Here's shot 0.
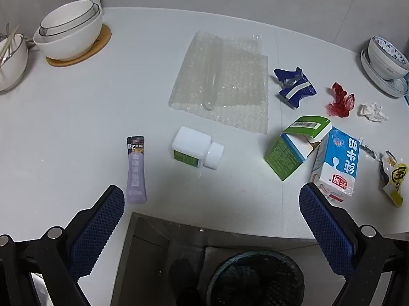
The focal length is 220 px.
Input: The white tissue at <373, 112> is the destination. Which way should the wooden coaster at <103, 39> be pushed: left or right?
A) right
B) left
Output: A
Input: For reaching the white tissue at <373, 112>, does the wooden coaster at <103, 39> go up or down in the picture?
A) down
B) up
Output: A
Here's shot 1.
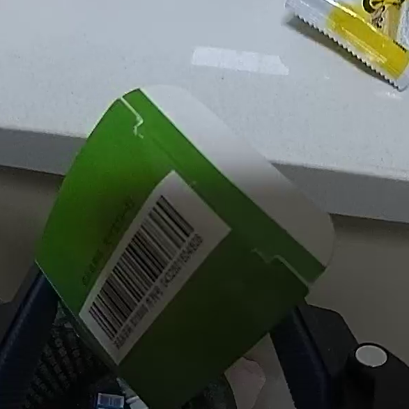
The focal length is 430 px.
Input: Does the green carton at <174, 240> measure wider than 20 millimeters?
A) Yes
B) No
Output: A
